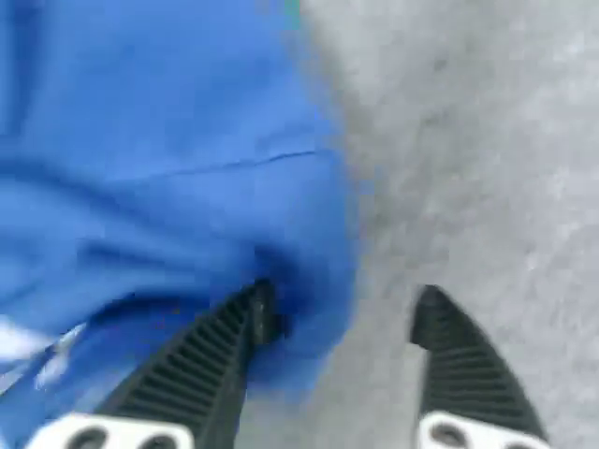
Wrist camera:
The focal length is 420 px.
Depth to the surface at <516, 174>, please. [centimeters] 16.0 cm
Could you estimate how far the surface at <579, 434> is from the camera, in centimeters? 18.7 cm
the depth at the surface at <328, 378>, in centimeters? 16.7 cm
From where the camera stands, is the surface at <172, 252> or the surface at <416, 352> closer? the surface at <172, 252>
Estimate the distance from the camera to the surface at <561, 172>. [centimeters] 16.2 cm
